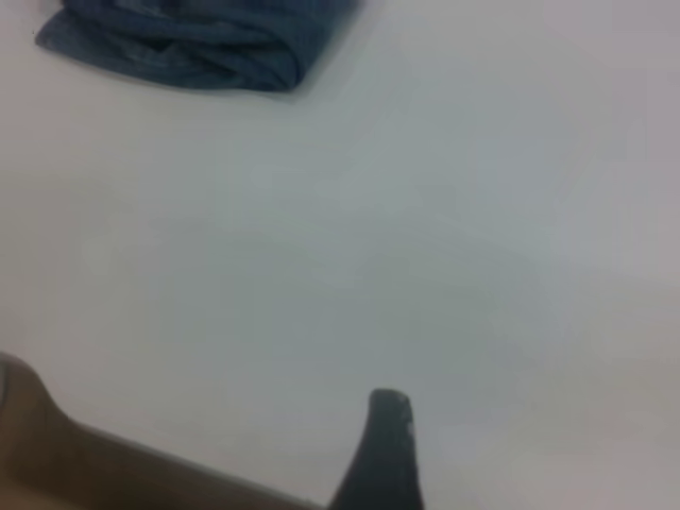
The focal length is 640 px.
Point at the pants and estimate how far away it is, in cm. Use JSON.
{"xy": [192, 44], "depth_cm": 53.5}
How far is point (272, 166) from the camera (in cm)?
48.3
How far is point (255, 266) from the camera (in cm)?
44.3
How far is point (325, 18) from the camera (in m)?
0.535
